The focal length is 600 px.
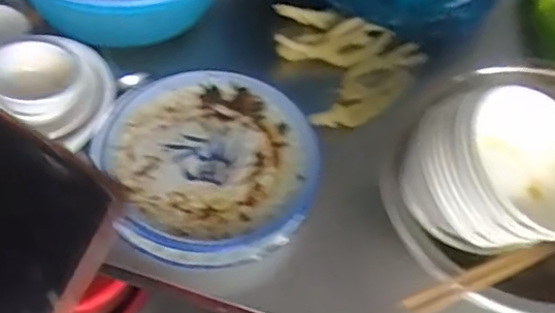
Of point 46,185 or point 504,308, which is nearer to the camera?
point 46,185

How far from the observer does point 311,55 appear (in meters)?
0.837

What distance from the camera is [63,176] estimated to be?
0.199 meters

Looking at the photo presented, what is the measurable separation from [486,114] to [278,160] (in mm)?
217

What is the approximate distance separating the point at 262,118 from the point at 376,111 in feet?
0.536

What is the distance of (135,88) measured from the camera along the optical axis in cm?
72.6

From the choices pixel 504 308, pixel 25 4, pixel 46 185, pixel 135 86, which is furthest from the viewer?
pixel 25 4

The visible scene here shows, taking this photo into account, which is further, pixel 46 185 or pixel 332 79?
pixel 332 79

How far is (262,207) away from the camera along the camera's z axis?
65.0 cm

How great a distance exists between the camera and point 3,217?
0.207 metres

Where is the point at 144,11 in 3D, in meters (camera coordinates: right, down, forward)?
(-0.159, -0.174, 0.705)

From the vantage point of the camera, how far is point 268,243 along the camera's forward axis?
2.079 ft

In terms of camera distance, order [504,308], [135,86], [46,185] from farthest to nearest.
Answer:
1. [135,86]
2. [504,308]
3. [46,185]

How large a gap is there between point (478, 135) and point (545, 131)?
67mm

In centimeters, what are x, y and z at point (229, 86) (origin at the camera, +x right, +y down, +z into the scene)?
(-6.0, -8.6, 74.1)

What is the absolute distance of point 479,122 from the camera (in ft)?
1.992

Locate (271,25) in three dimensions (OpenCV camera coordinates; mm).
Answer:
(-9, -190, 878)

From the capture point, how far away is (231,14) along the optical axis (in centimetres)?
86.9

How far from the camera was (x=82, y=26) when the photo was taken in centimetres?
74.2

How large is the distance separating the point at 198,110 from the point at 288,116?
0.108 metres

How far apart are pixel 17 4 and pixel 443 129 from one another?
606mm

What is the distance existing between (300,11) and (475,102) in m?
0.356
